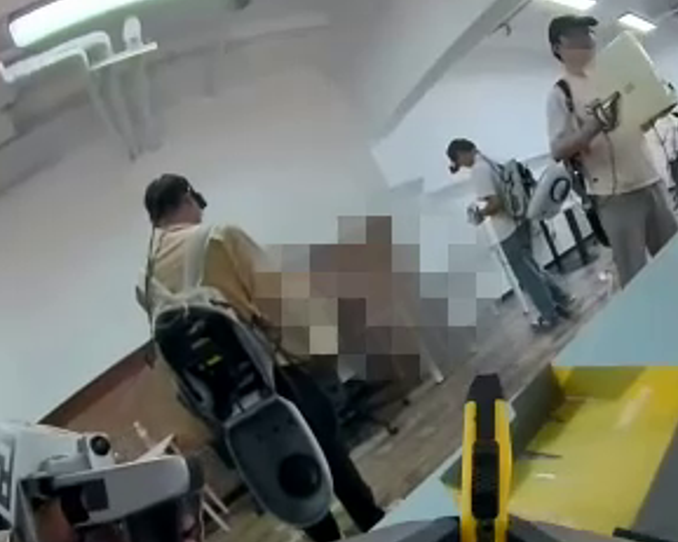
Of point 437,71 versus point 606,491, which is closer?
point 606,491

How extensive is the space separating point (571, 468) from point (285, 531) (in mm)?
2193

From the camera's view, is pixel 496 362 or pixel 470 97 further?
pixel 470 97

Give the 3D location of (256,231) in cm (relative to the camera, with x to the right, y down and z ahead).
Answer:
(-66.7, -32.5, 310.1)

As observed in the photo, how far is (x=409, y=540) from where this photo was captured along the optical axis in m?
0.078

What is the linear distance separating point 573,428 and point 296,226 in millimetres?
2999

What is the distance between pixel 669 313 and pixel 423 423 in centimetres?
203.7

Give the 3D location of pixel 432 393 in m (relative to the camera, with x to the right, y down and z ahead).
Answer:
(0.671, 0.916, 2.518)

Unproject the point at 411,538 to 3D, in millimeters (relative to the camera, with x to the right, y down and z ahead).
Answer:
(15, 72, 80)

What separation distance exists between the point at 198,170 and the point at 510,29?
3680 millimetres

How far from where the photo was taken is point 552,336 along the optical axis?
7.364 ft

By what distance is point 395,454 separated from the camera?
1.971 metres

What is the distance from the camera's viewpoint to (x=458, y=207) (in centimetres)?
341.4

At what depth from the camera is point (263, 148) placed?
3.248 m

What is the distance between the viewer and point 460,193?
3.439 meters

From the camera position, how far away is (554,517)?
19.1 cm

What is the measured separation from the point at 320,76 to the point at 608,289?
3302 millimetres

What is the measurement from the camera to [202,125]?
10.452ft

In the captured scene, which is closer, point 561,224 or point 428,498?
point 428,498

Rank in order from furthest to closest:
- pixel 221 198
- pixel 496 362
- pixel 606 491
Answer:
pixel 221 198, pixel 496 362, pixel 606 491

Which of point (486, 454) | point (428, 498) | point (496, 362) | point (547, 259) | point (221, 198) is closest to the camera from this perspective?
point (486, 454)

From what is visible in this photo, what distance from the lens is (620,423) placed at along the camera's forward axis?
0.750ft

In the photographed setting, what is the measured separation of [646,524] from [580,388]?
235mm
